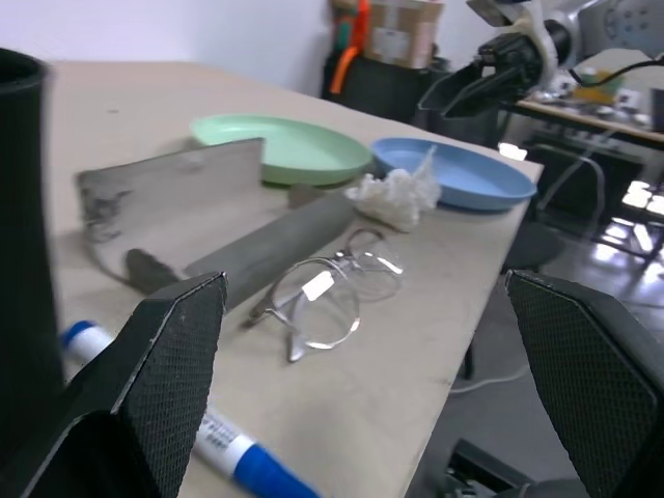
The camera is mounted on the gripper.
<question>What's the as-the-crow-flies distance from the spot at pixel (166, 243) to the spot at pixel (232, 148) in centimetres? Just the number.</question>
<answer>8.4</answer>
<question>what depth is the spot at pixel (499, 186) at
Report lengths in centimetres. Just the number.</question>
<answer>46.3</answer>
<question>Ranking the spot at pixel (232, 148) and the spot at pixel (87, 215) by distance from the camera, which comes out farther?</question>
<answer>spot at pixel (232, 148)</answer>
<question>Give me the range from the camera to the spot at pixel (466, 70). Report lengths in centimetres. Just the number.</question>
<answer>39.8</answer>
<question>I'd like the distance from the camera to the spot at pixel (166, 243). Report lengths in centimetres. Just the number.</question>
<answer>24.7</answer>
